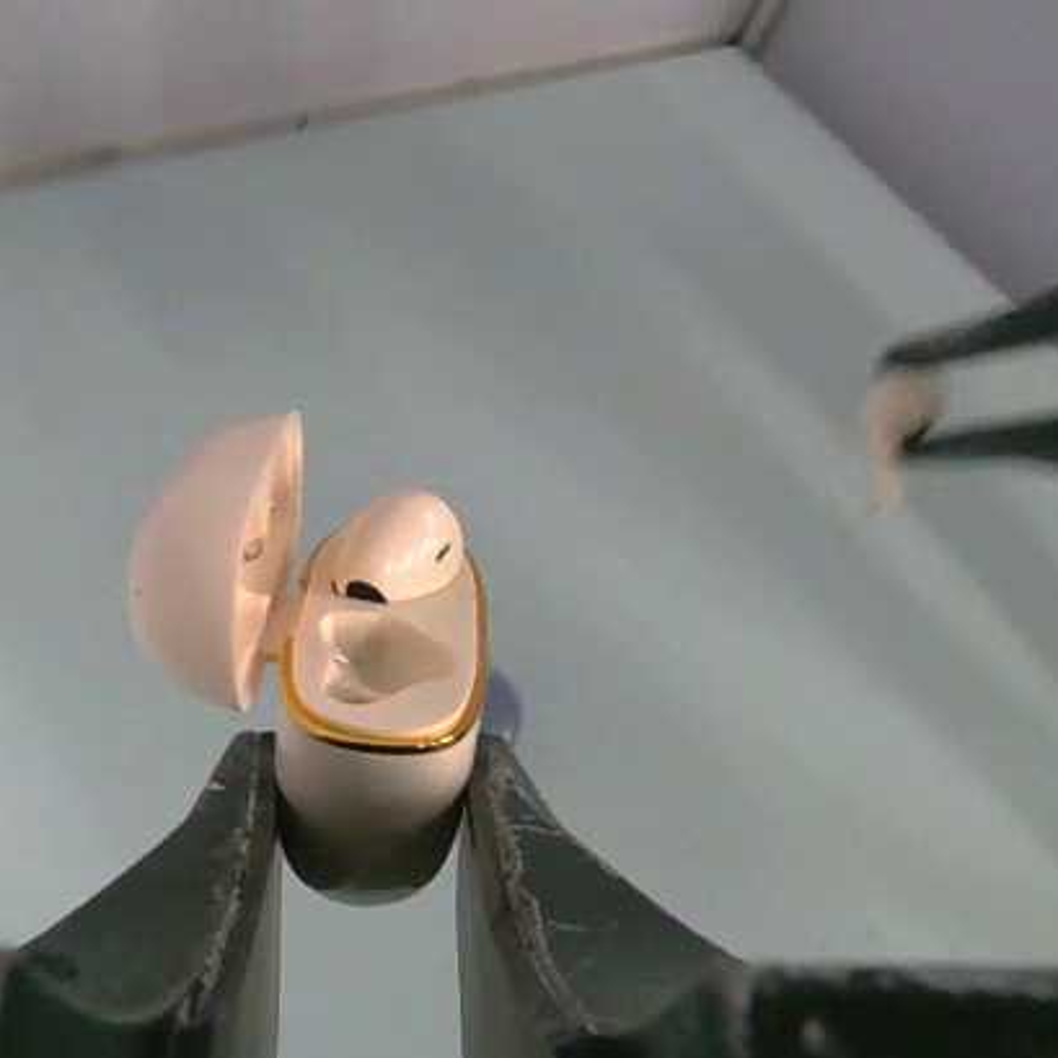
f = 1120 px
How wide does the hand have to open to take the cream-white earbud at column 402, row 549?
1.5 centimeters
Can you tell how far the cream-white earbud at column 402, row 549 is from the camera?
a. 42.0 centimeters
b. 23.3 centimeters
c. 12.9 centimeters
c.
